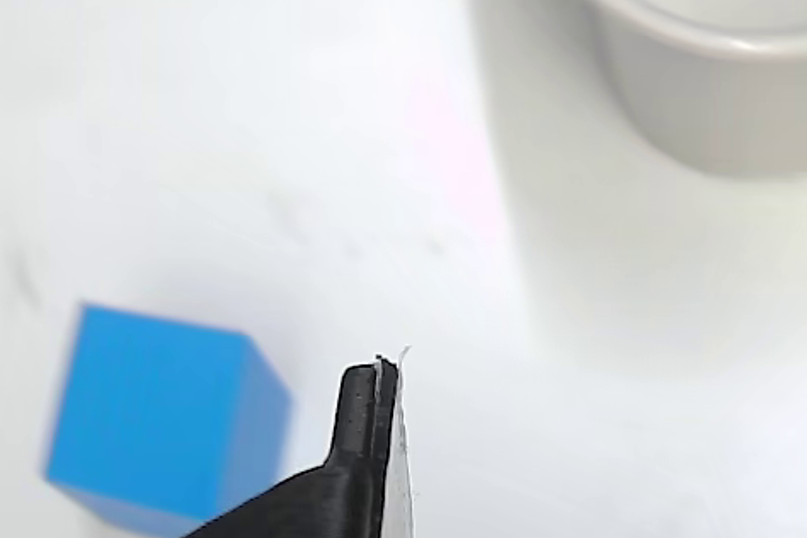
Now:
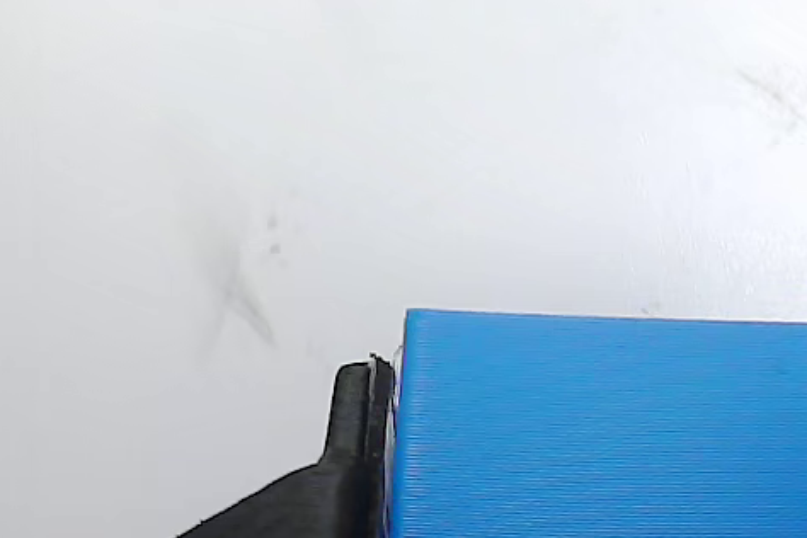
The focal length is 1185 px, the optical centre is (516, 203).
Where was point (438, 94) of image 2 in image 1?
[144, 198]
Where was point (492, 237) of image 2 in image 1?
[154, 272]
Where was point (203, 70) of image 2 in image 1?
[38, 169]
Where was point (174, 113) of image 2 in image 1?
[22, 190]
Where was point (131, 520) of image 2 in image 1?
out of view
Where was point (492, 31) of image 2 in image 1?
[175, 167]
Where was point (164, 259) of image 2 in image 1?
[8, 264]
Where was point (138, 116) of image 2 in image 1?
[5, 189]
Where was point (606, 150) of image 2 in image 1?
[214, 236]
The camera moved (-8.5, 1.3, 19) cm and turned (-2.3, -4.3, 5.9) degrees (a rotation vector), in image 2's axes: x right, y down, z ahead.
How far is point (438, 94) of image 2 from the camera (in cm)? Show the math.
In image 1: (144, 198)
Lens distortion: too large to triangulate
Depth ~ 20.2 cm
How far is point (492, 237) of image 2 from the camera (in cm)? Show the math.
In image 1: (154, 272)
Lens distortion: too large to triangulate
Depth ~ 18.9 cm
